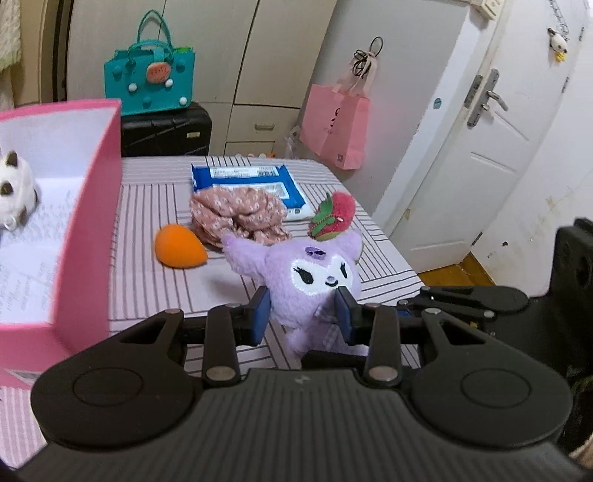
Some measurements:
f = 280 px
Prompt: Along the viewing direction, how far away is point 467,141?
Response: 0.809m from the camera.

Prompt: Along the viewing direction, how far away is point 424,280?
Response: 1.367m from the camera.

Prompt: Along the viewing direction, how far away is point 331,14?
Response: 0.960m from the camera.

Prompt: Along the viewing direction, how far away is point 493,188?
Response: 1.099m from the camera.

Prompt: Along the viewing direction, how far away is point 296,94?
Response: 1.206m from the camera.

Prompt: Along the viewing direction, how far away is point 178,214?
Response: 0.310m from the camera.

